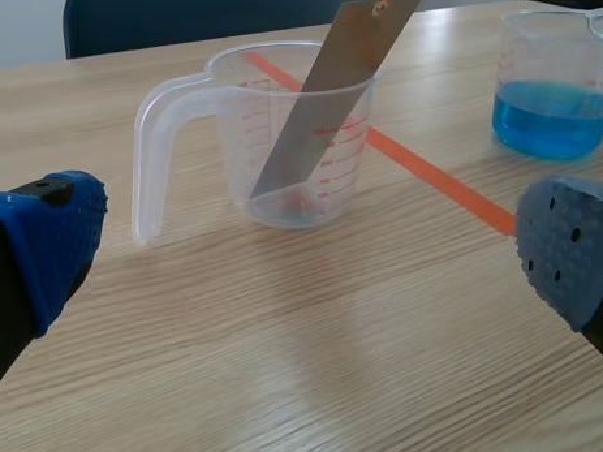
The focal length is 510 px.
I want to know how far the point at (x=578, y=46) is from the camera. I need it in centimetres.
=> 33
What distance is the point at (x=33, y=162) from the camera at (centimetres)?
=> 36
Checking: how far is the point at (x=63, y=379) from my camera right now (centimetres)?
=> 20
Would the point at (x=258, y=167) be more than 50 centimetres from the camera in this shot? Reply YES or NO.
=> NO
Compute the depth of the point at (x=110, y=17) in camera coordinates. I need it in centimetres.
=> 64
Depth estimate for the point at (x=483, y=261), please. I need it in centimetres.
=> 28
